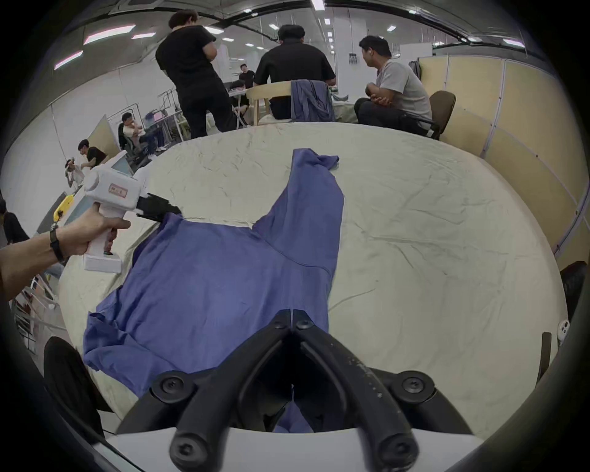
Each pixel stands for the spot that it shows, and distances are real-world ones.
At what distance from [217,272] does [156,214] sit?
0.229 metres

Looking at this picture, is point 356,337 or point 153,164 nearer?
point 356,337

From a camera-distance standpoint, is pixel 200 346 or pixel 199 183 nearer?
pixel 200 346

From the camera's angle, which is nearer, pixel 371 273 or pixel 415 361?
pixel 415 361

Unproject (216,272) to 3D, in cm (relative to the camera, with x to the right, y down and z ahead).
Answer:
(-11.9, 5.4, 24.4)

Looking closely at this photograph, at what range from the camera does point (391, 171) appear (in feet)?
1.267

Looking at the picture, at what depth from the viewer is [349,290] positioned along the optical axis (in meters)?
0.208

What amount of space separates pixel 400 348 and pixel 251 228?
282 mm

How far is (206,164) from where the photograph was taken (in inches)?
20.58

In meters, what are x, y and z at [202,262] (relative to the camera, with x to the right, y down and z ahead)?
(-0.151, 0.043, 0.256)

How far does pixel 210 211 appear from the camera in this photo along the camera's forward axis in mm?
342

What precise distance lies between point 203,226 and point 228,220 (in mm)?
54

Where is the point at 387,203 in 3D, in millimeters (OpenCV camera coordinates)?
(179, -64, 306)

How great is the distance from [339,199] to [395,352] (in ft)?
0.873

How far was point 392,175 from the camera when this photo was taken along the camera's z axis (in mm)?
372

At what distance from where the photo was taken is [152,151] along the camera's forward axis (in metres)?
2.497

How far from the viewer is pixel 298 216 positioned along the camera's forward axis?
0.293 metres

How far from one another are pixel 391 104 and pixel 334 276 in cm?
120.6

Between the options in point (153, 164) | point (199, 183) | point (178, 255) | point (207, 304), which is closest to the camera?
point (207, 304)

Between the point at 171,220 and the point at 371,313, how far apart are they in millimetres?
401

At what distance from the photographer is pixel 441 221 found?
0.863ft

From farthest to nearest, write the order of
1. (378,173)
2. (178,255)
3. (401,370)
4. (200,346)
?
(378,173) → (178,255) → (200,346) → (401,370)

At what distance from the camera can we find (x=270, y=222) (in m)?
0.294
